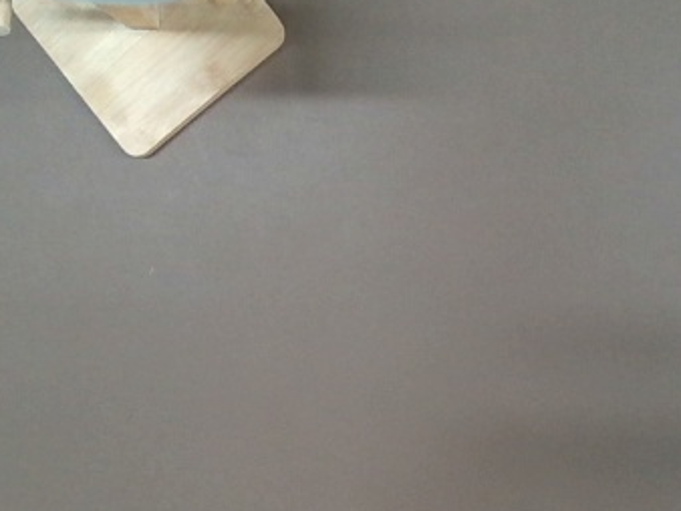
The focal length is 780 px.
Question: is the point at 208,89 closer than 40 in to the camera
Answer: yes

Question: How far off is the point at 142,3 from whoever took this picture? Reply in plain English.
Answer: It's roughly 16.8 in from the lens.

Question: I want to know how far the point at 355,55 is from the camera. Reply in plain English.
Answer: About 24.8 in from the camera.

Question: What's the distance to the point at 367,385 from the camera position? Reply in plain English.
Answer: It's roughly 25.2 in from the lens.

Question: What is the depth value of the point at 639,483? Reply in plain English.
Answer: 24.4 in, roughly.

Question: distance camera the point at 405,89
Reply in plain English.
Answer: 24.7 in.

